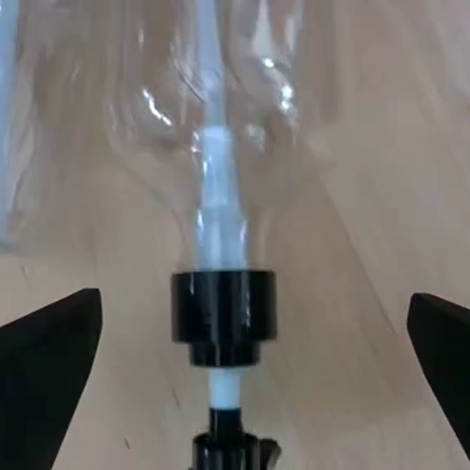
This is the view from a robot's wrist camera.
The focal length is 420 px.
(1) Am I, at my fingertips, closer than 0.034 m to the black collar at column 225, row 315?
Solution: Yes
